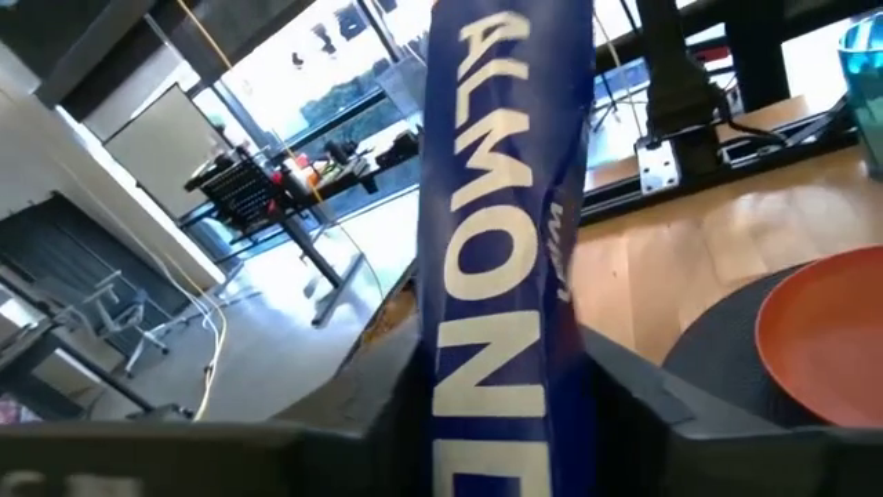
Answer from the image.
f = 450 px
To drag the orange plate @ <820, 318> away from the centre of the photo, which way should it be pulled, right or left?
Right.
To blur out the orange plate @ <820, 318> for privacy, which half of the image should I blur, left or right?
Right.
